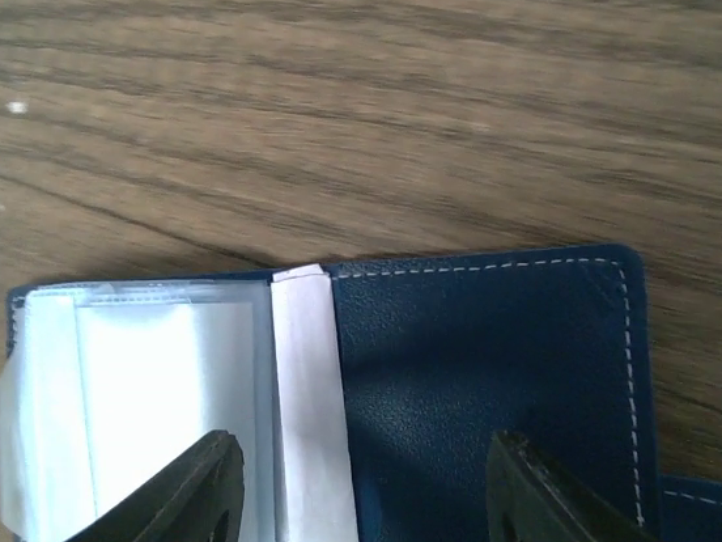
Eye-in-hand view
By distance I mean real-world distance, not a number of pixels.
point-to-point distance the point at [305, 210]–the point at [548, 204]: 5.2 centimetres
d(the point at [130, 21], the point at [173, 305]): 8.1 centimetres
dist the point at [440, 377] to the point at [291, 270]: 3.9 centimetres
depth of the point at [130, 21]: 13.6 centimetres
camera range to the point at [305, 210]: 11.7 centimetres
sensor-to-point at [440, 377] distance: 10.1 centimetres
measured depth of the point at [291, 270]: 11.2 centimetres
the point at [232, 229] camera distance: 12.3 centimetres
